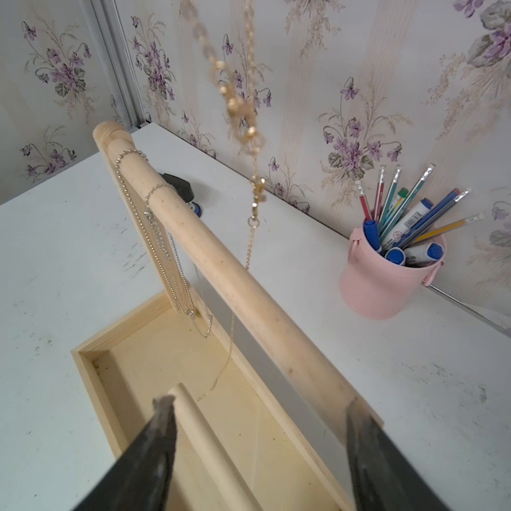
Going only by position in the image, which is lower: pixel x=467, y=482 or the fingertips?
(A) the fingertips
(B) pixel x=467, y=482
(B)
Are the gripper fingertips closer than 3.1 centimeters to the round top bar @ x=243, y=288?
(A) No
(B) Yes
(A)
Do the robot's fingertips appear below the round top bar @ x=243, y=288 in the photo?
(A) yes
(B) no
(A)
